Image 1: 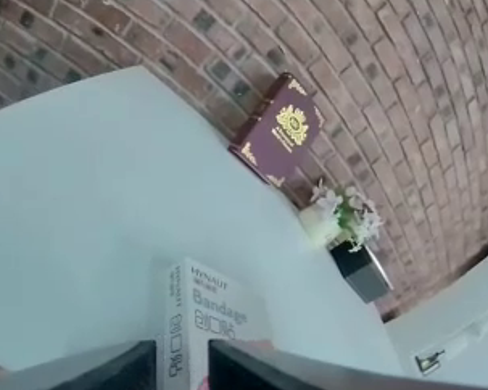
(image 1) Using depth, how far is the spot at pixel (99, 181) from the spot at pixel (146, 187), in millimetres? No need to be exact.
About 54 millimeters.
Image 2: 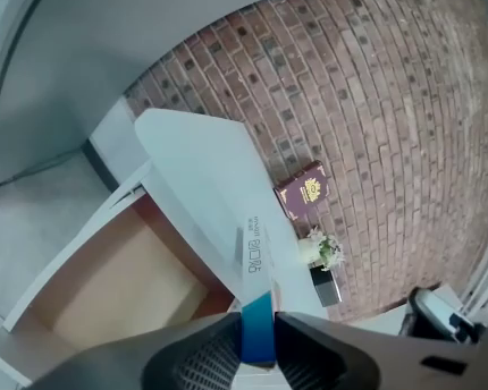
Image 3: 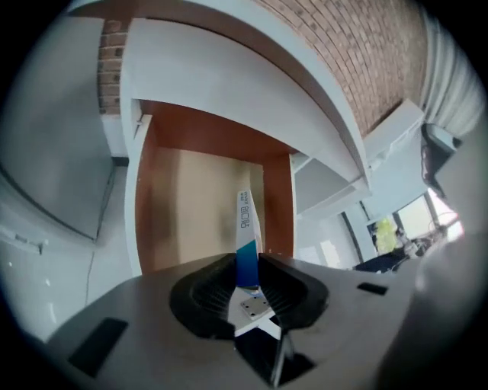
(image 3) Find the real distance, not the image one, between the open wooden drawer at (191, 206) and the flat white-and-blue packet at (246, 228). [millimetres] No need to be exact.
About 138 millimeters.
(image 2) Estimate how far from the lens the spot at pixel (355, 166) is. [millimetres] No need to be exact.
About 667 millimeters.
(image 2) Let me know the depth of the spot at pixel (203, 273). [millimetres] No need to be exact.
About 355 millimeters.
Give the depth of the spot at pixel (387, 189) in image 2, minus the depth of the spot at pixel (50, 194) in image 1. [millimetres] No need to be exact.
557 millimeters.
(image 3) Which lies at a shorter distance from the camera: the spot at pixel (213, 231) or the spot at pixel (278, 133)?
The spot at pixel (278, 133).
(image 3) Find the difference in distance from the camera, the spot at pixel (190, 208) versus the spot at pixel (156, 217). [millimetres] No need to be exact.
About 39 millimeters.
